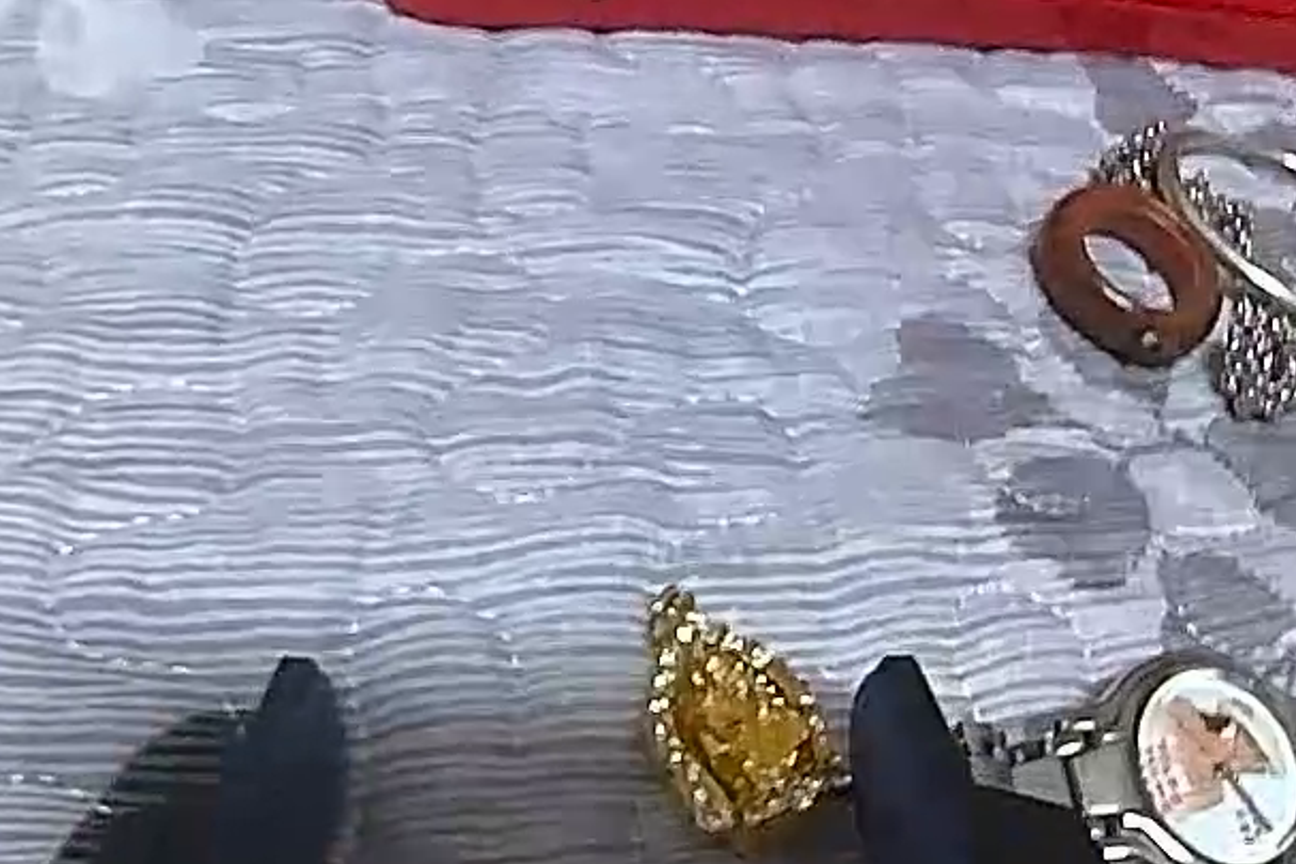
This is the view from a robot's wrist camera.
Input: From this photo, how wide is the gold pendant? (Unit: centimeters)
Output: 1.6 cm
Input: What's the distance to the grey leaf-patterned bedspread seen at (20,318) from the camera position?
a) 61.0 cm
b) 14.9 cm
c) 30.1 cm
d) 123.5 cm
Output: b) 14.9 cm
Input: So how far away from us is the silver watch in this picture?
a) 12.1 cm
b) 5.7 cm
Output: a) 12.1 cm
